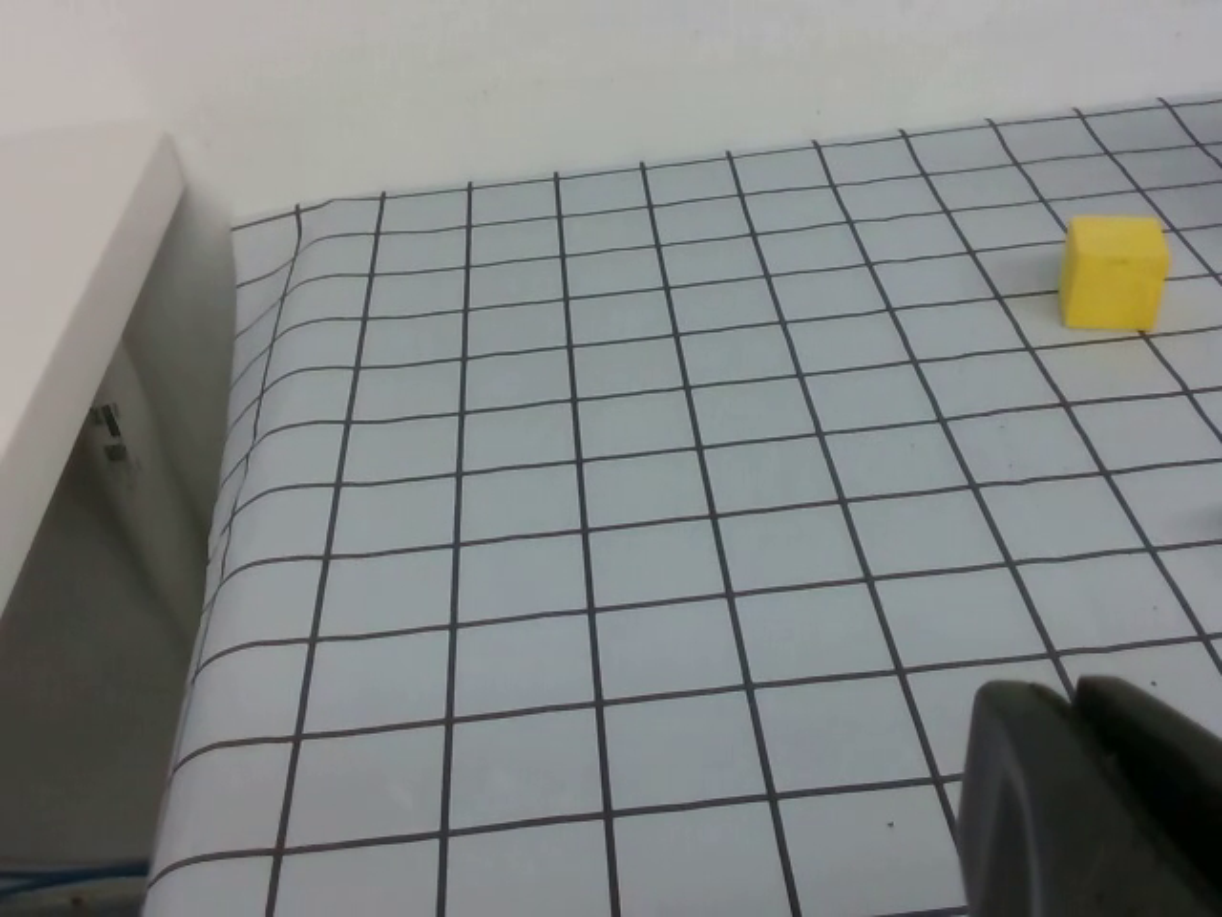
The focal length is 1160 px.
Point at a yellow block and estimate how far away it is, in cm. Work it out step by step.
Location: (1117, 256)
Edge pixels: (1113, 327), (1116, 216)
Apparent size = √((1116 − 1113)² + (327 − 216)²) = 111 px
Real size ≈ 5.2 cm
Depth = focal length × real size / apparent size = 1160 × 5.2 / 111 = 54.3 cm
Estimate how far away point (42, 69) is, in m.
0.630
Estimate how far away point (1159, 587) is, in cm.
42.1
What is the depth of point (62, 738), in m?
0.894
